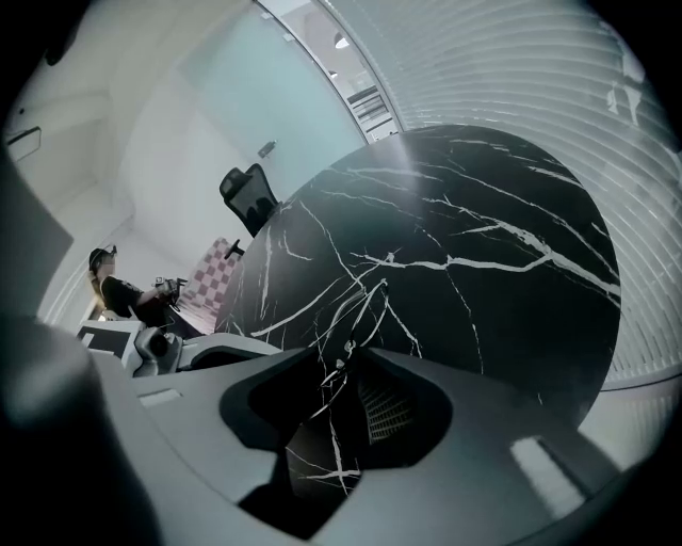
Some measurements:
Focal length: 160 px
The marble table at x=480, y=214 has a depth from the camera of 143 mm.
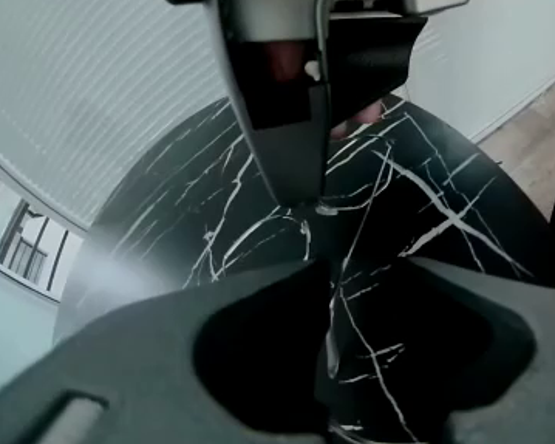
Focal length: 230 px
Point x=532, y=76 has a depth from the camera of 499 mm.
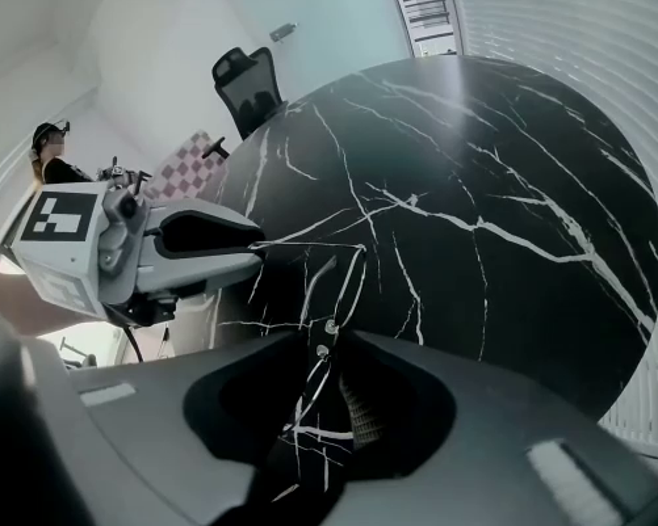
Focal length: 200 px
Point x=338, y=265 has a depth from the camera of 179 mm.
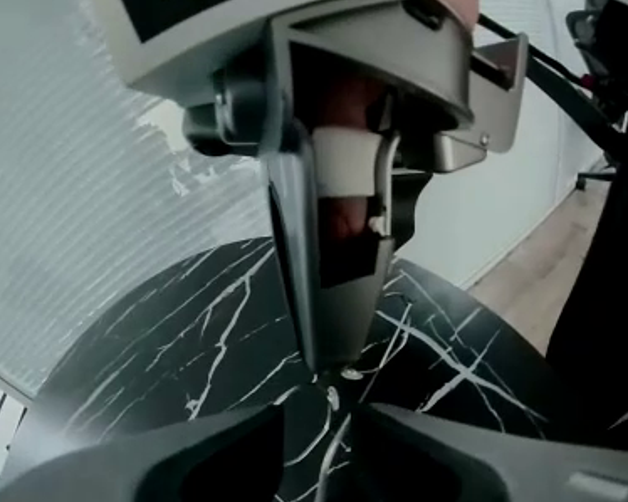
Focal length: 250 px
Point x=502, y=264 has a depth from the camera of 1119 mm.
